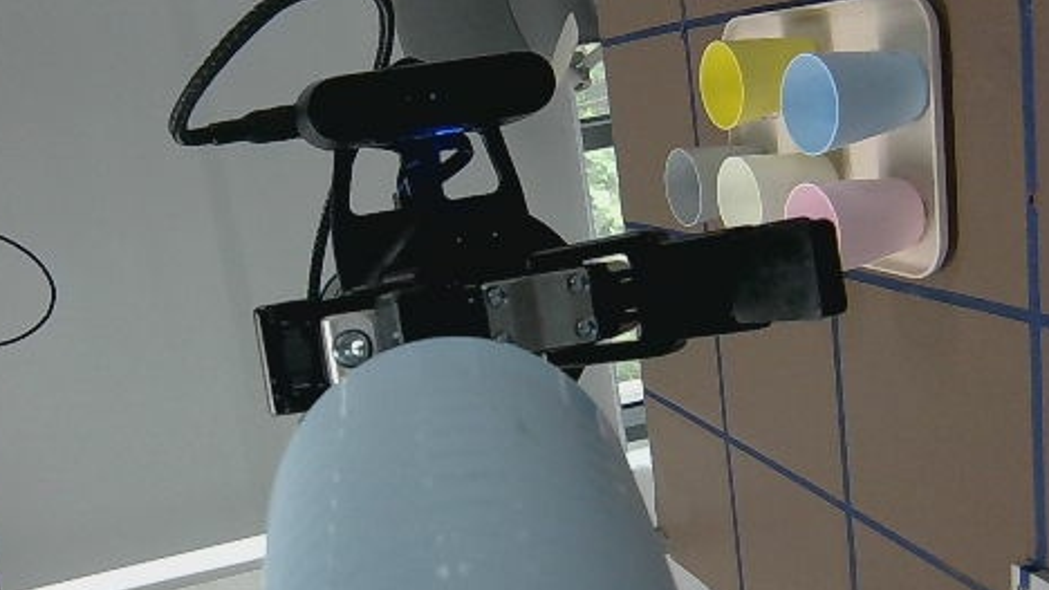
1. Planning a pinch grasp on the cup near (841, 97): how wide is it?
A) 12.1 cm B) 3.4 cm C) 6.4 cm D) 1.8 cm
C)
